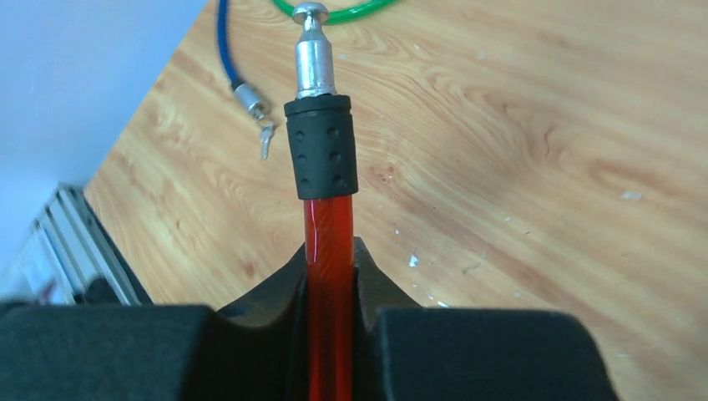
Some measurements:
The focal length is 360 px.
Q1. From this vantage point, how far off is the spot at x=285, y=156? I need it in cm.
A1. 38.8 centimeters

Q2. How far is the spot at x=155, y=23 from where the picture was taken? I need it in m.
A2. 0.532 meters

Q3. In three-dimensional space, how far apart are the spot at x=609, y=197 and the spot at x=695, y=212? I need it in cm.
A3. 4.6 centimeters

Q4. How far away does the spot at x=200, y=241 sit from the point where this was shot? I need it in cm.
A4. 41.1 centimeters

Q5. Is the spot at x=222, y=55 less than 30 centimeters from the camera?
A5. Nope

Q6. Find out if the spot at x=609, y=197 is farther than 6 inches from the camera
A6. Yep

